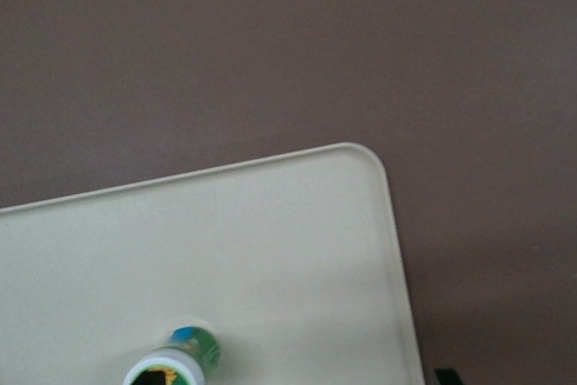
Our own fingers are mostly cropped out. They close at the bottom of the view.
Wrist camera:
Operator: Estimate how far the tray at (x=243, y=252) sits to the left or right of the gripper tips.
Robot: left: 3 in
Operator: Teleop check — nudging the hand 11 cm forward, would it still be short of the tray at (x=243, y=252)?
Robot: yes
